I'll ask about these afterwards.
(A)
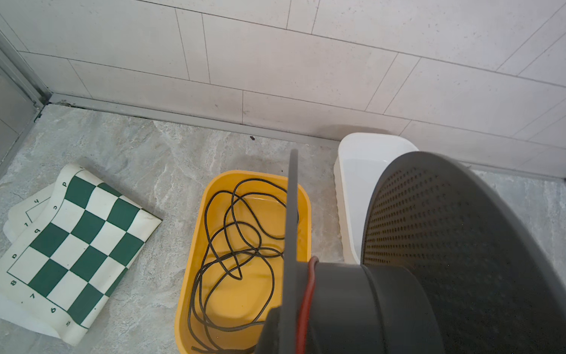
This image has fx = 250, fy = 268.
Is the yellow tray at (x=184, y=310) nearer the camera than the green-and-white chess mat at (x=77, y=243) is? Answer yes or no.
Yes.
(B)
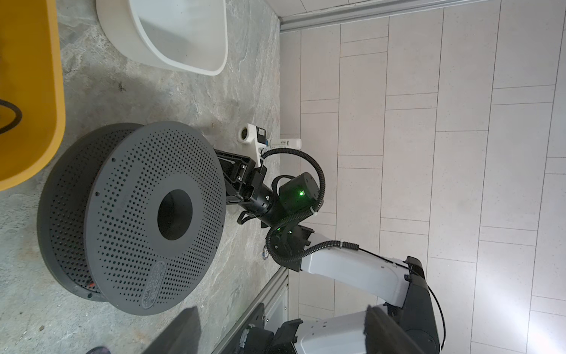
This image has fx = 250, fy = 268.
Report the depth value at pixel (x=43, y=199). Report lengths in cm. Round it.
23
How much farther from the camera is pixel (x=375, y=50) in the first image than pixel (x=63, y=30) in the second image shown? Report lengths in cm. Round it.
15
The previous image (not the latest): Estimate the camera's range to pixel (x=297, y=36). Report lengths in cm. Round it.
38
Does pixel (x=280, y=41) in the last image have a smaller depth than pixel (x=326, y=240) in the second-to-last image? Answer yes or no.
No.
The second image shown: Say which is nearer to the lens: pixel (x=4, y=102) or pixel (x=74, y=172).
pixel (x=4, y=102)
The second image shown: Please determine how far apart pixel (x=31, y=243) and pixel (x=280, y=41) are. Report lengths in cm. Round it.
78
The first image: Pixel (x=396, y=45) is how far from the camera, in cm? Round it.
38
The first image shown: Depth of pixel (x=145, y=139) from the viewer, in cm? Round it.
47
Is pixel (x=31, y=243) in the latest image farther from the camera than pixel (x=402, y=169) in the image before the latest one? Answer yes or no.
Yes.
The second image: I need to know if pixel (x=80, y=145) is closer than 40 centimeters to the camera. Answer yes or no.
Yes.
